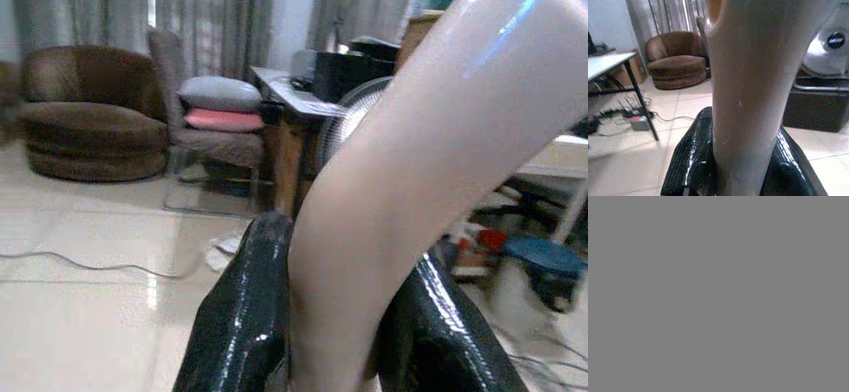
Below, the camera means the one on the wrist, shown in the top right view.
1. What's the 3D distance the spot at pixel (835, 56) to the pale broom handle located at (751, 81)? Give it in millimeters. Number only.
1118
2. Between the spot at pixel (839, 150) and the pale broom handle located at (751, 81), what's closest to the camera?
pale broom handle located at (751, 81)
3. How big is the depth gap between the spot at pixel (838, 170) and the spot at pixel (750, 173)? Give it in millimeters. Number only.
797
4. Let me know the depth of the spot at pixel (836, 56). Give it in millimeters. Number only.
928
5. How far back from the lens is the spot at pixel (763, 21)? Give it in millimeters. Number only.
44
6. Is the camera closer to the spot at pixel (774, 154) than to the spot at pixel (835, 56)?
yes
